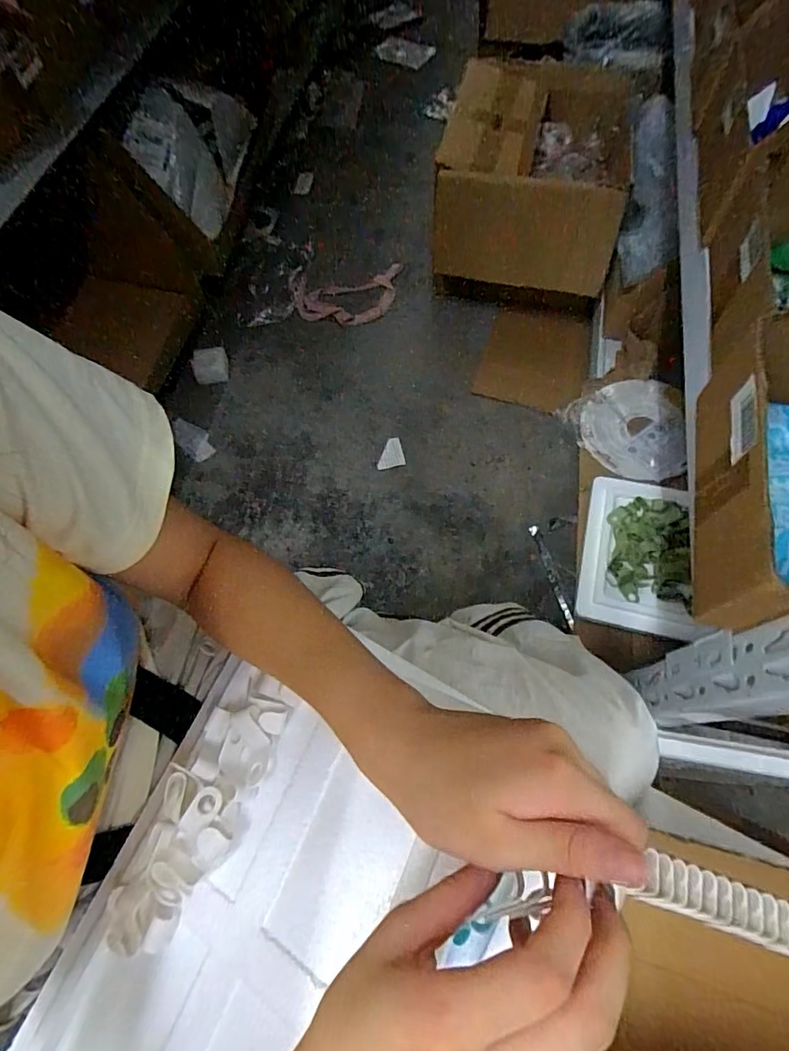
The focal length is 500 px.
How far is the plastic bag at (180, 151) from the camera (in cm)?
93.7
